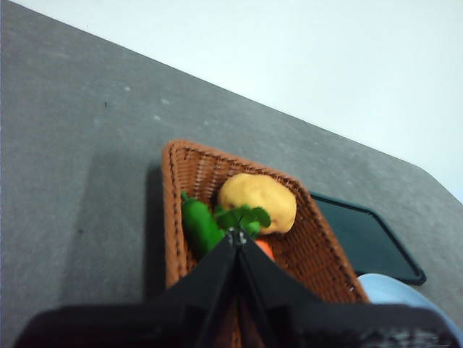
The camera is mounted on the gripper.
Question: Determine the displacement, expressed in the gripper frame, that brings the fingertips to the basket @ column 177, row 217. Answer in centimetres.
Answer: left by 5.0 centimetres, then down by 6.0 centimetres, then forward by 13.4 centimetres

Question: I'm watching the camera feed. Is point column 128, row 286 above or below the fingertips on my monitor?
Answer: below

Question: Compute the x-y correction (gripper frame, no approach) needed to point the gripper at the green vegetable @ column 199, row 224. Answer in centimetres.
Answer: left by 3.5 centimetres, then down by 7.8 centimetres

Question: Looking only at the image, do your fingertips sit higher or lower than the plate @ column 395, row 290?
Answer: higher

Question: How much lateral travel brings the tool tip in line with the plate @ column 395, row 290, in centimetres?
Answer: right by 20.6 centimetres

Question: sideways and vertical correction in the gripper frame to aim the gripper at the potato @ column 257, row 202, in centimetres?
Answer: right by 2.2 centimetres, then down by 7.7 centimetres

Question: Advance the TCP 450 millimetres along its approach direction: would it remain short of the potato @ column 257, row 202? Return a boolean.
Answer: false

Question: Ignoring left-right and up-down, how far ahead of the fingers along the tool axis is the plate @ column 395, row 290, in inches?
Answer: 9.2 inches

